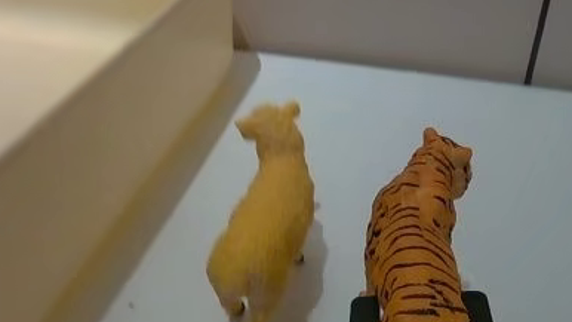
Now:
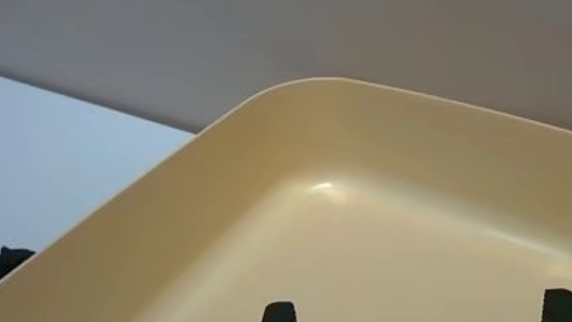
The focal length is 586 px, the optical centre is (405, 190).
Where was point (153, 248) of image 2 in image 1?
out of view
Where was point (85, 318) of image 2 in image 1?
out of view
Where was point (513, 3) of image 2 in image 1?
out of view
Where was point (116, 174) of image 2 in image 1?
out of view
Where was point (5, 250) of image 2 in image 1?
out of view
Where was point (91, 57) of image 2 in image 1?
out of view
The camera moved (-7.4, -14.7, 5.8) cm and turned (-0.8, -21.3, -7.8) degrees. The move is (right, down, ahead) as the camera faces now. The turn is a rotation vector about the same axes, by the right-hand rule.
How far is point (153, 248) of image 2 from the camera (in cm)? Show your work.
In image 1: out of view, so can't triangulate
Depth: about 31.5 cm
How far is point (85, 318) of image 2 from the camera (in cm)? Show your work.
In image 1: out of view, so can't triangulate
Depth: about 28.8 cm
